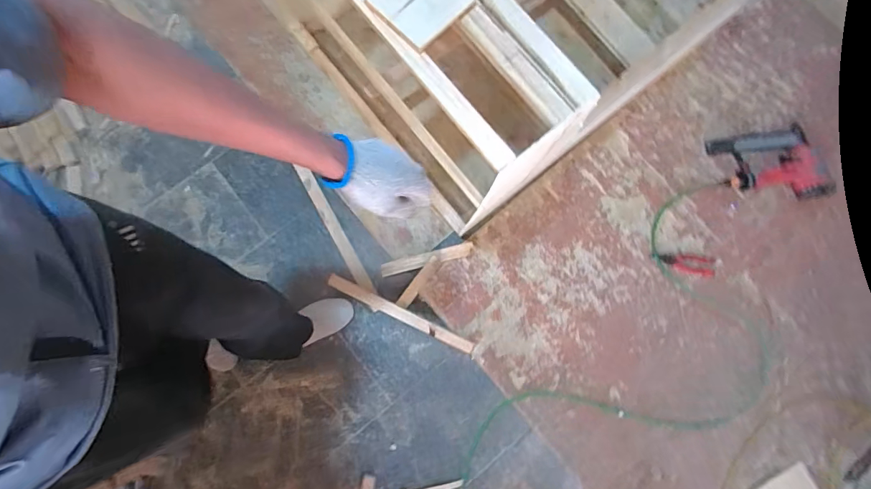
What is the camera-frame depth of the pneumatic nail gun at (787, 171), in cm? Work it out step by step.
Edges: (704, 143), (835, 190)
Real span across the line of sight ~ 40.4 cm
Apparent span = sqrt((835 - 704)**2 + (190 - 143)**2) = 139 px
Focal length ~ 430 px
Distance from the camera = focal length * real span / apparent span = 430 * 40.4 / 139 = 125.0 cm
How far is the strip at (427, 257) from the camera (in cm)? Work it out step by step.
Edges: (380, 271), (473, 247)
Real span across the line of sight ~ 27.6 cm
Apparent span = sqrt((473 - 380)**2 + (271 - 247)**2) = 96 px
Distance from the camera = focal length * real span / apparent span = 430 * 27.6 / 96 = 123.6 cm
